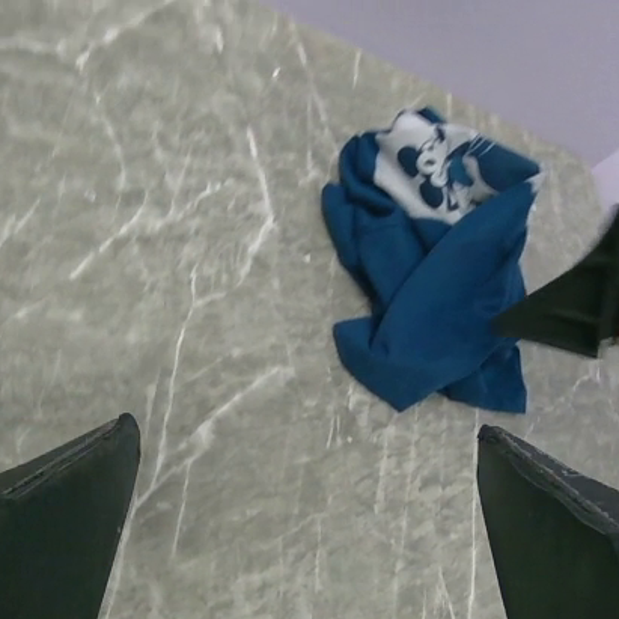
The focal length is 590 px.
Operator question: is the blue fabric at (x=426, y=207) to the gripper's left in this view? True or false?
False.
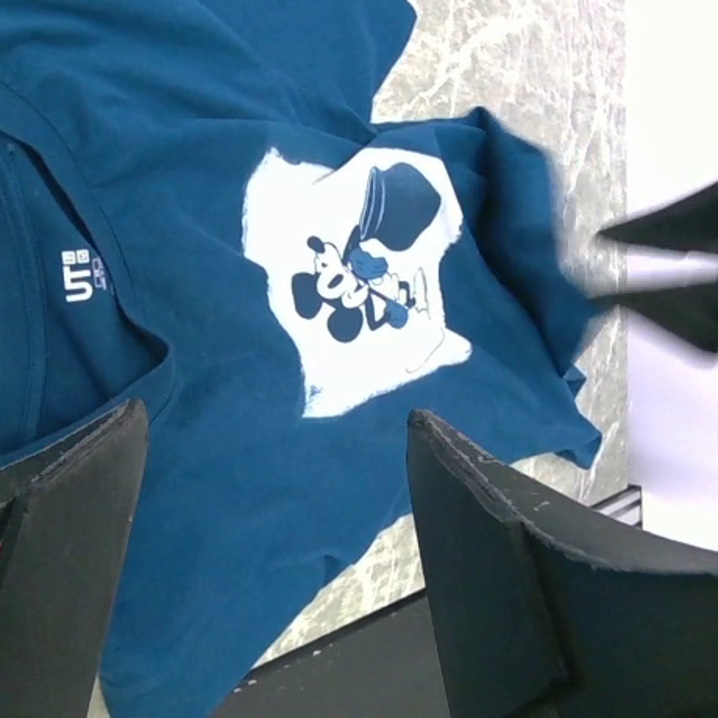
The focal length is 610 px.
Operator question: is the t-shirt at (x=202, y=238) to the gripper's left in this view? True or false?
True.
